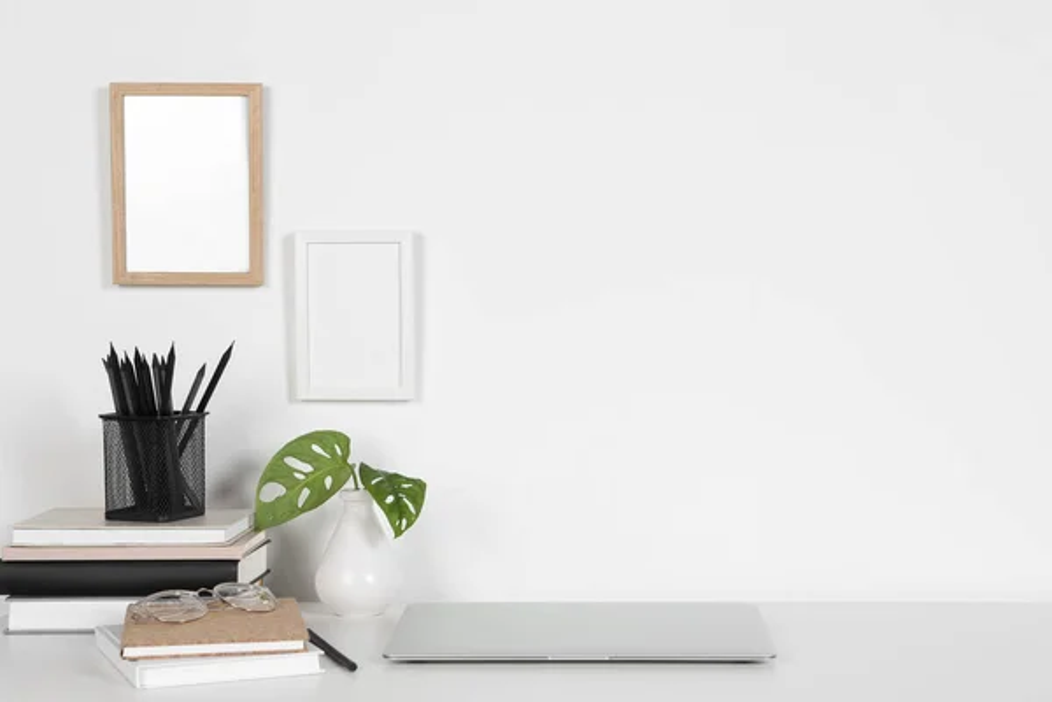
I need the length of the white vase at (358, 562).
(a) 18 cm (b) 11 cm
b
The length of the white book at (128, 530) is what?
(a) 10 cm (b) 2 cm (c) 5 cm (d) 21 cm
d
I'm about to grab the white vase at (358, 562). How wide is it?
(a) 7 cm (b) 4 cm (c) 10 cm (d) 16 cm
a
